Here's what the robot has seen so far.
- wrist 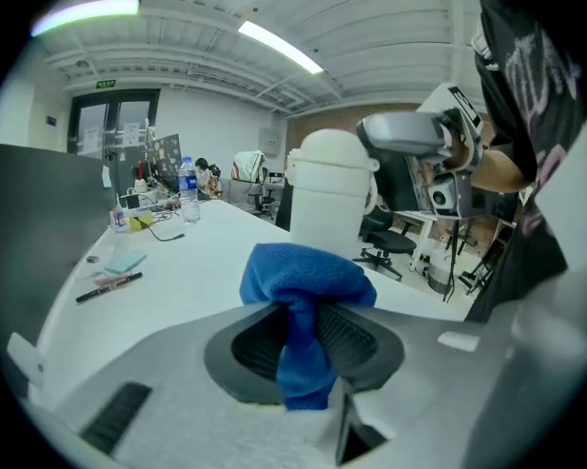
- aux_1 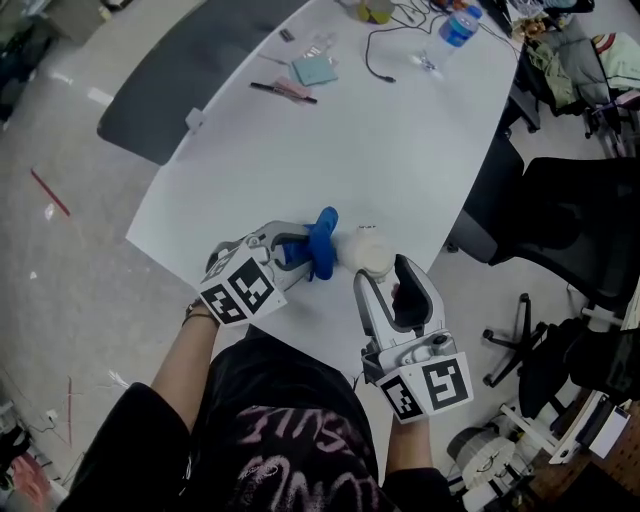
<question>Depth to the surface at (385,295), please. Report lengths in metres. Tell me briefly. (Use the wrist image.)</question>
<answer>Estimated at 0.24 m.</answer>
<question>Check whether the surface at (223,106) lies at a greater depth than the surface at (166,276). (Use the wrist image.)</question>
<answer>yes</answer>
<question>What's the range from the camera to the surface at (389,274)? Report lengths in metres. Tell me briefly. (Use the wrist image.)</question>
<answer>I'd say 1.50 m.</answer>
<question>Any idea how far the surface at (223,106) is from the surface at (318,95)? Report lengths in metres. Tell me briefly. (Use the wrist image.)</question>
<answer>Close to 2.08 m.</answer>
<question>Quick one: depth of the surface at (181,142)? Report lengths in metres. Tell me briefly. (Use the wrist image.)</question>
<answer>About 2.09 m.</answer>
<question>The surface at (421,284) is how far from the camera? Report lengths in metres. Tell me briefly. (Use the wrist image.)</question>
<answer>The camera is 1.38 m from the surface at (421,284).</answer>
